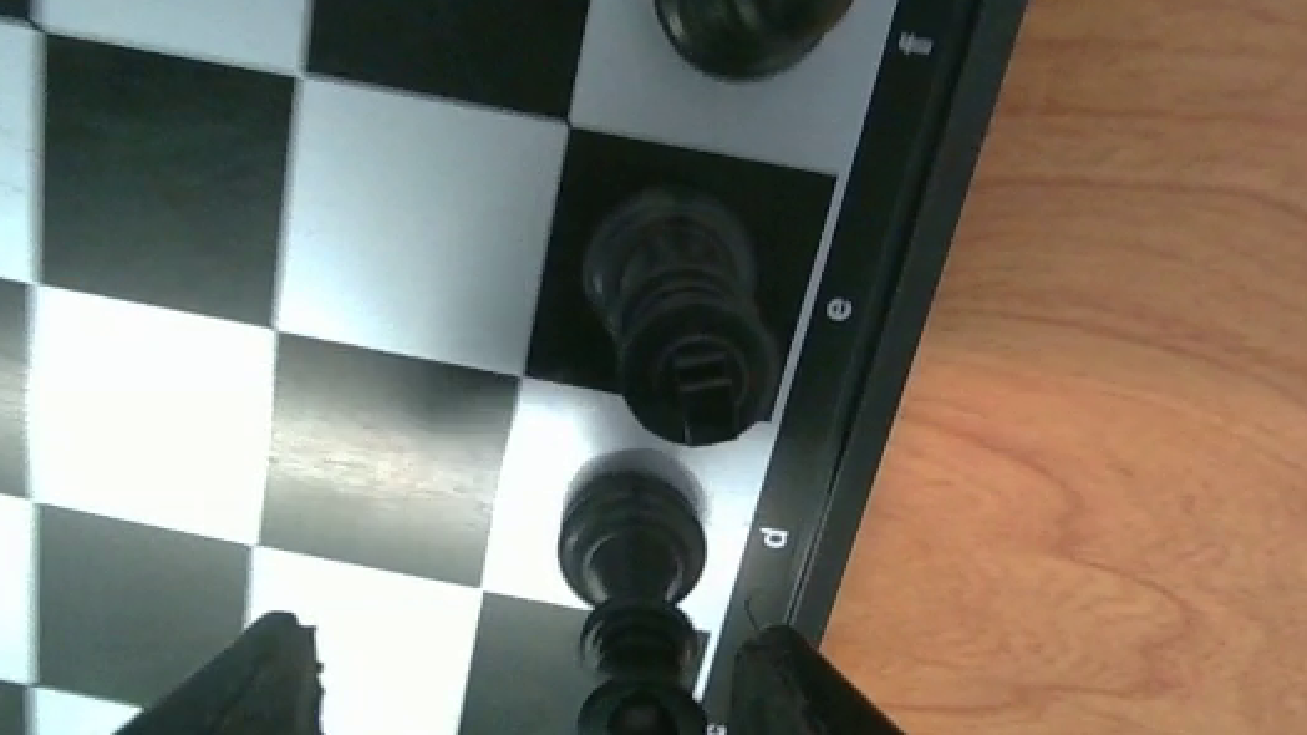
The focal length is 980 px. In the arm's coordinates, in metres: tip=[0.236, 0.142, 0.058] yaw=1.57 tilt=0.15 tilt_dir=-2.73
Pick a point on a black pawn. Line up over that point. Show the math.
Black pawn: pixel (668, 262)
Going straight down, the gripper lands at: (550, 538)
Error right in the picture: about 0.012 m
Error up in the picture: about 0.038 m
Picture right, in the arm's axes = (cos(yaw), sin(yaw)) = (cos(1.57), sin(1.57)) = (0.001, 1.000)
Picture up, in the arm's axes = (-sin(yaw), cos(yaw)) = (-1.000, 0.001)
Move = error right * picture right + error up * picture up = 0.012 * (0.001, 1.000) + 0.038 * (-1.000, 0.001) = (-0.038, 0.012) m
New position = tip + move = (0.236, 0.142) + (-0.038, 0.012) = (0.198, 0.154) m
Distance to move = sqrt((-0.038)^2 + 0.012^2) = 0.040 m
Already lined up (within 0.02 m)? 0.040 >= 0.02, so no
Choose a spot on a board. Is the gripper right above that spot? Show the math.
Board: pixel (200, 93)
Going straight down, the gripper lands at: (550, 538)
Error right in the picture: about -0.042 m
Error up in the picture: about 0.053 m
Picture right, in the arm's axes = (cos(yaw), sin(yaw)) = (cos(1.57), sin(1.57)) = (0.001, 1.000)
Picture up, in the arm's axes = (-sin(yaw), cos(yaw)) = (-1.000, 0.001)
Move = error right * picture right + error up * picture up = -0.042 * (0.001, 1.000) + 0.053 * (-1.000, 0.001) = (-0.053, -0.042) m
New position = tip + move = (0.236, 0.142) + (-0.053, -0.042) = (0.183, 0.100) m
Distance to move = sqrt((-0.053)^2 + (-0.042)^2) = 0.068 m
Lined up (within 0.02 m)? 0.068 >= 0.02, so no
